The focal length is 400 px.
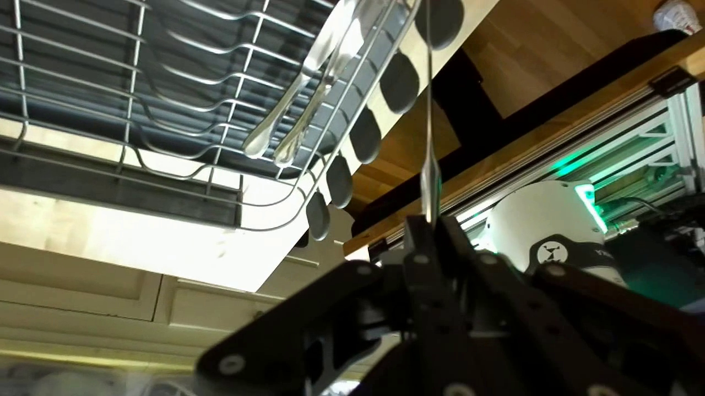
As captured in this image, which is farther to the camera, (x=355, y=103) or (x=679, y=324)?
(x=355, y=103)

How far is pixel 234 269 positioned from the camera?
0.69 meters

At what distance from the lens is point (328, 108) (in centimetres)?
41.6

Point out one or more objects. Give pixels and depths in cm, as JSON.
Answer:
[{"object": "knife", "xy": [430, 187], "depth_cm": 16.9}]

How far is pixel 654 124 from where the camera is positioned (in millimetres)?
544

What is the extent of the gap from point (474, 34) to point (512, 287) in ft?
4.76

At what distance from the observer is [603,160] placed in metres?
0.60

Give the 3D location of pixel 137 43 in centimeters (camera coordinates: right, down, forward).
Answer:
(-19.3, -13.8, 35.7)

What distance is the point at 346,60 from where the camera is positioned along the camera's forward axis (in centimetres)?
37.3

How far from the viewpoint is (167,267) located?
0.66m

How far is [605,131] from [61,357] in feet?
3.69

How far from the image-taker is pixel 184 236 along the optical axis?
60.2cm

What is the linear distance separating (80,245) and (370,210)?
467mm

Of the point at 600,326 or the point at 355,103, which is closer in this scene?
the point at 600,326

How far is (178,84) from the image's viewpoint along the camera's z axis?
0.39 meters

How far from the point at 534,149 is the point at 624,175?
16.9 centimetres

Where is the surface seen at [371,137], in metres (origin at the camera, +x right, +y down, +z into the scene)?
(0.014, -0.056, 0.364)

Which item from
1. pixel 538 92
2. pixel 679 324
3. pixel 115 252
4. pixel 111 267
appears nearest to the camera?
pixel 679 324
